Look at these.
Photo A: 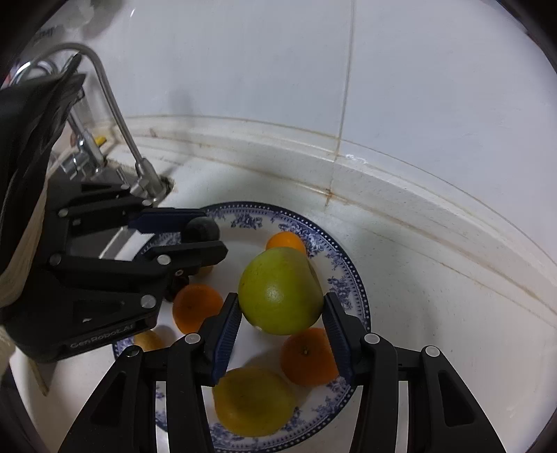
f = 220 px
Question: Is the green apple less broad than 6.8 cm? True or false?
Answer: True

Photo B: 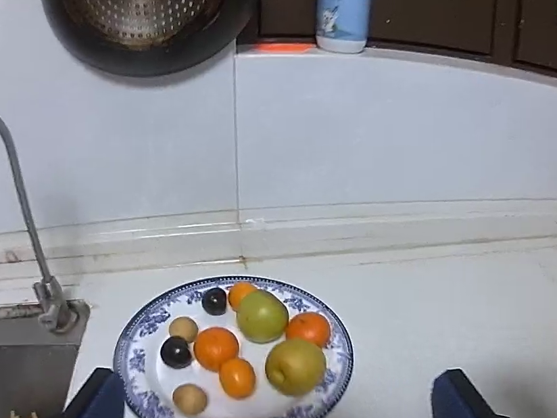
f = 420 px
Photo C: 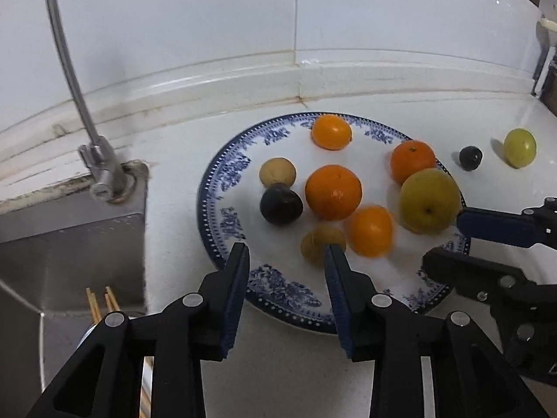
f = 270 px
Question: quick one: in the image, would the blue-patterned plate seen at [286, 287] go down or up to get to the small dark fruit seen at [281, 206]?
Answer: up

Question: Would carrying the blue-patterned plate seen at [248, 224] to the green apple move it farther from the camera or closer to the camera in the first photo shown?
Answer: closer

